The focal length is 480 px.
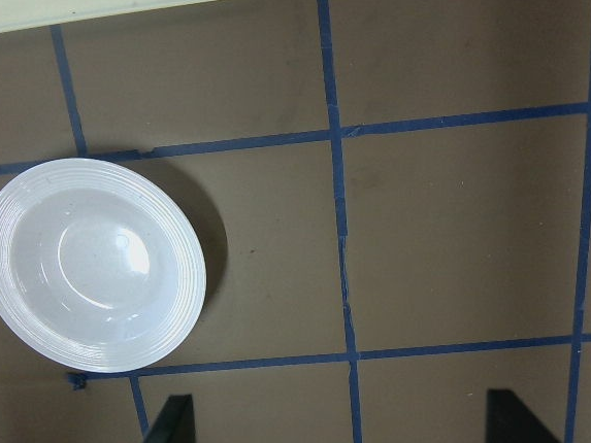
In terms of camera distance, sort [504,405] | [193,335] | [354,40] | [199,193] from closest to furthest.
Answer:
1. [504,405]
2. [354,40]
3. [199,193]
4. [193,335]

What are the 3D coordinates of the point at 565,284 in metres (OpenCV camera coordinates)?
(0.275, 0.064, 0.483)

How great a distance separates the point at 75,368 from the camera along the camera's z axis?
49.5 centimetres

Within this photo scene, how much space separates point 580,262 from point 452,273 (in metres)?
0.127

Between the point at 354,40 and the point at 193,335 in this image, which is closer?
the point at 354,40

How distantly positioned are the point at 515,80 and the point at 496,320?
24.0cm

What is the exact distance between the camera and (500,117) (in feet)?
1.452

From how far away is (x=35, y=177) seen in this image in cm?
44.3

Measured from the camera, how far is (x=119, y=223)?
475 mm

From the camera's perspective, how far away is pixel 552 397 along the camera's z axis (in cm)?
51.8

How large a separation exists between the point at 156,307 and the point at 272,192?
168 mm

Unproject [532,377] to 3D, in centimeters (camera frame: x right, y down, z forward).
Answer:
(25.7, 16.9, 51.2)

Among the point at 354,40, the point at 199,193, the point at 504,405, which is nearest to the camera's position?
the point at 504,405

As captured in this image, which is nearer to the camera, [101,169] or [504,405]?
[504,405]

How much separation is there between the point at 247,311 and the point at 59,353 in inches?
7.74

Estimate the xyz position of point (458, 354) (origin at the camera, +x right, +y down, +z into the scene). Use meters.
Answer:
(0.174, 0.143, 0.509)

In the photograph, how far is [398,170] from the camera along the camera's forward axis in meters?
0.460

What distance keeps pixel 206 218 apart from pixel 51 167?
148mm

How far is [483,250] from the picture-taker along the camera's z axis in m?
0.477

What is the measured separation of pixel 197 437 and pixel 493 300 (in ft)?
1.196

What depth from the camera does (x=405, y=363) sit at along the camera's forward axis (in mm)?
514

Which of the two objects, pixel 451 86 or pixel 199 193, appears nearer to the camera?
pixel 451 86

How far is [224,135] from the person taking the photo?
459 millimetres
